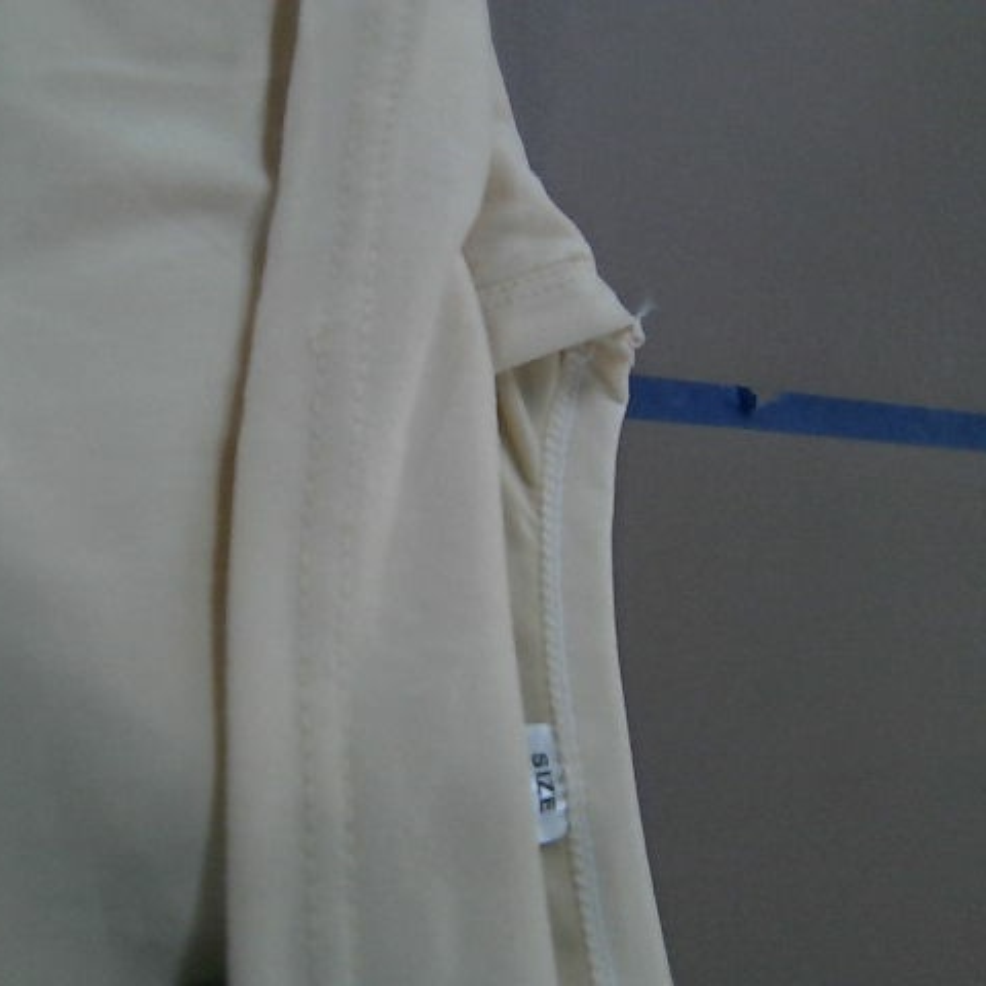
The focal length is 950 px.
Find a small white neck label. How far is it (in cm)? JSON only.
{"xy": [547, 775], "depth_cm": 16.9}
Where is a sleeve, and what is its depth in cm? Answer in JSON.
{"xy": [565, 339], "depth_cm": 18.9}
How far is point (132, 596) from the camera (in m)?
0.14
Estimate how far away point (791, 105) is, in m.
0.24
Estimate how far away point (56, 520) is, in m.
0.14
